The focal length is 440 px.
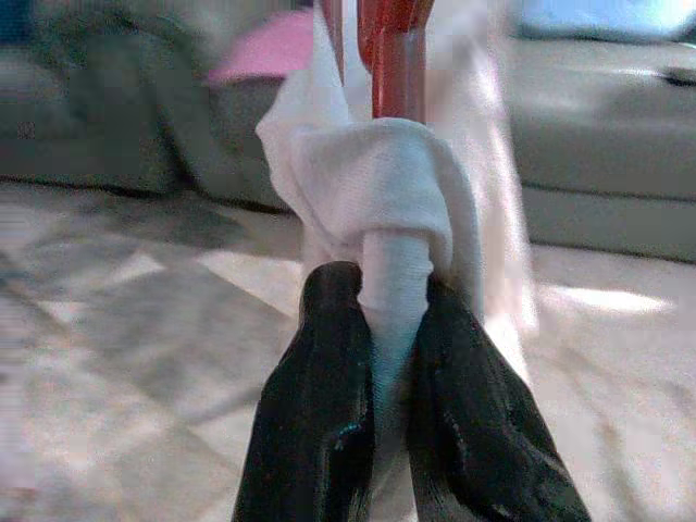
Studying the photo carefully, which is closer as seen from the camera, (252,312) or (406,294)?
(406,294)

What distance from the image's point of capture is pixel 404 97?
8.0cm

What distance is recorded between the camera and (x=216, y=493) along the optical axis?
758mm

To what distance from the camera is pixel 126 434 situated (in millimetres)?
812

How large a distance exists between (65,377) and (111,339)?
0.107 metres

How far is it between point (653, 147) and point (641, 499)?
656 mm

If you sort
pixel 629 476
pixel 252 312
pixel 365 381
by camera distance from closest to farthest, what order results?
pixel 365 381
pixel 629 476
pixel 252 312

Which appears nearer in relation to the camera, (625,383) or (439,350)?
(439,350)

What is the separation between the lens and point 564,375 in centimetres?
89.9

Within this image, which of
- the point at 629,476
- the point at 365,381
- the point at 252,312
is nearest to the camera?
the point at 365,381

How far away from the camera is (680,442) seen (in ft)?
2.678

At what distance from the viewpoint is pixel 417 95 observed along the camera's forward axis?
81mm

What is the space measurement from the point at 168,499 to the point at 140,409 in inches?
6.95

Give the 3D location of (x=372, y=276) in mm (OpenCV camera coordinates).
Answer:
(4, 2, 69)

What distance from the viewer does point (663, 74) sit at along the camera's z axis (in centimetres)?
85.9

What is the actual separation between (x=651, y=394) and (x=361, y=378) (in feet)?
3.444

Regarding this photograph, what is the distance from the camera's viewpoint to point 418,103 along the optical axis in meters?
0.081

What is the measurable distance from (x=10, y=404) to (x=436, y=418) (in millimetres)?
1064

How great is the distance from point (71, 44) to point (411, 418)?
3.950 ft

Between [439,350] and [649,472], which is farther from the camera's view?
[649,472]

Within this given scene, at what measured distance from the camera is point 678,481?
2.551 ft

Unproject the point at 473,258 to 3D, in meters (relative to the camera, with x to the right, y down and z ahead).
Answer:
(0.022, -0.001, 0.079)

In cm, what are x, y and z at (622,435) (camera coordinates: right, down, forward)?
(51.9, 33.0, 82.2)
